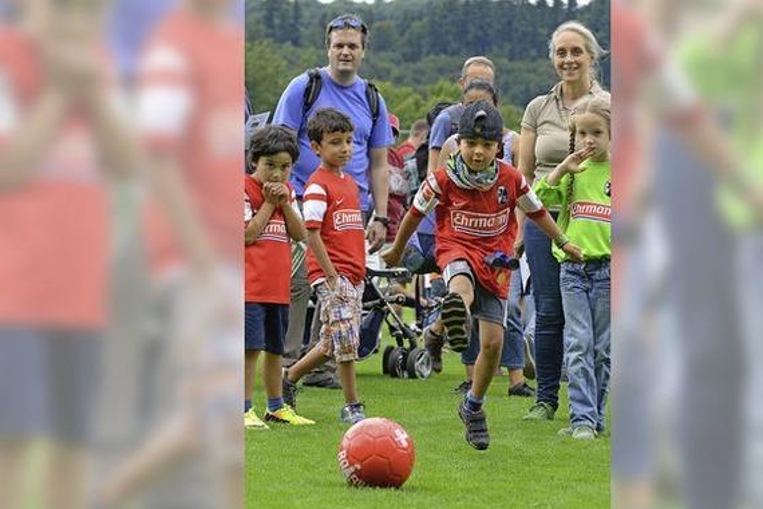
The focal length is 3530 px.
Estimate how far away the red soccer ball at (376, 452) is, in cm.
1423.4
